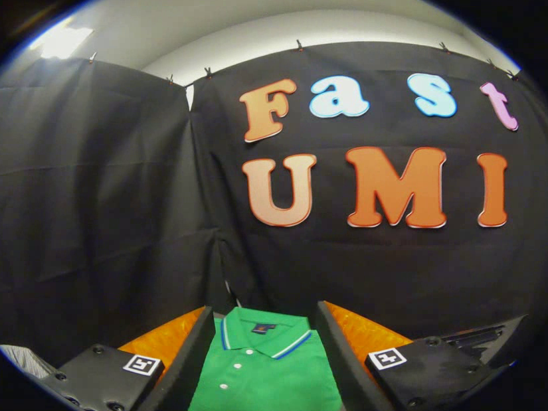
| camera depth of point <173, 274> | 88.8 cm |
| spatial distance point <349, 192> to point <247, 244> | 58.8 cm |
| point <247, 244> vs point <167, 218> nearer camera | point <167, 218> |
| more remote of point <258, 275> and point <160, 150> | point <258, 275> |
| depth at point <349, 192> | 80.5 cm |
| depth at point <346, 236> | 82.2 cm |
